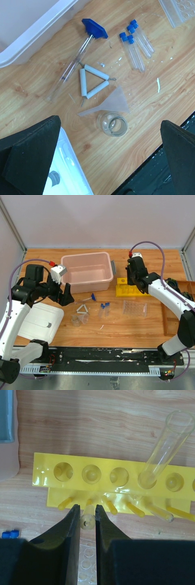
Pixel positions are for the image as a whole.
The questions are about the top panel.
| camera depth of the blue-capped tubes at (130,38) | 0.374 metres |
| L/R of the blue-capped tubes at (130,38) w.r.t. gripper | right |
